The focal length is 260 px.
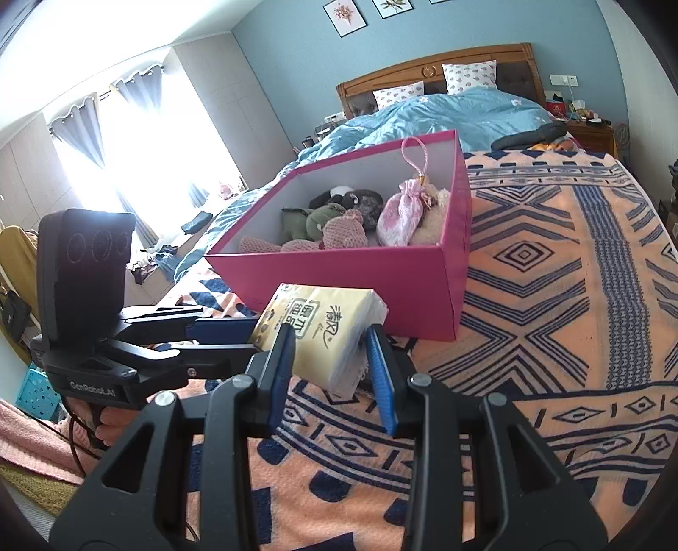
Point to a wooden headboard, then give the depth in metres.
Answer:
(437, 64), 1.456 metres

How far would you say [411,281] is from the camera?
0.172 meters

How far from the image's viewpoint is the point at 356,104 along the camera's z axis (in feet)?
6.984

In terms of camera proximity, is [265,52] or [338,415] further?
[265,52]

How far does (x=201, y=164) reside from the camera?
2.421 m

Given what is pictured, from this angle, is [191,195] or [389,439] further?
[191,195]

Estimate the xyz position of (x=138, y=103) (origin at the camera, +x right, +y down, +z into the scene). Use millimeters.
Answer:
(-1947, -1662, 1726)

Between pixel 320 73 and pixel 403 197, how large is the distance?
8.712ft

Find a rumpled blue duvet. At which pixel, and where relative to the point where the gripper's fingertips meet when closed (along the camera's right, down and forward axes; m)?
(445, 112), offset (0.689, -0.942, 1.107)

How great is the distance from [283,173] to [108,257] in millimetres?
1573

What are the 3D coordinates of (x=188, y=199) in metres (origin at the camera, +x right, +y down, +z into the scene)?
(-1.474, -0.697, 2.395)

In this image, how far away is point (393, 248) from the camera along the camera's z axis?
6.30 inches

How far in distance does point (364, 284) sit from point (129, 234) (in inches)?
7.51

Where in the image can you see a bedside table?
[591, 127]

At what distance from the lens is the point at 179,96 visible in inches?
80.10

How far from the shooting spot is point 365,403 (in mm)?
195

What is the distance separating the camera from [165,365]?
0.332 ft

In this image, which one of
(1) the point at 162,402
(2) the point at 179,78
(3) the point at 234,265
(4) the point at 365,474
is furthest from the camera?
(2) the point at 179,78

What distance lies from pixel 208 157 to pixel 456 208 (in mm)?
2919

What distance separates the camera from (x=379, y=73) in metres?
1.805
